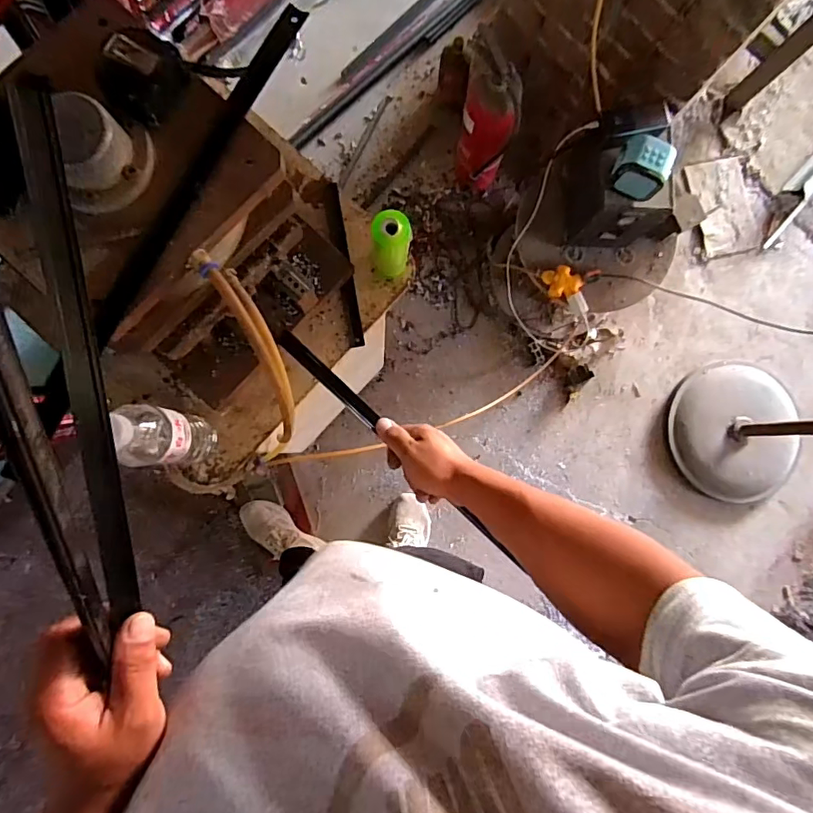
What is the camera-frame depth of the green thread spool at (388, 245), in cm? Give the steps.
Edges: (389, 209), (395, 280)
True span across the view ≈ 8.9 cm
Span in pixels = √((395 − 389)² + (280 − 209)²) = 71 px
Focal length ≈ 520 px
Depth = focal length × true span ÷ span in pixels = 520 × 8.9 ÷ 71 = 65.2 cm
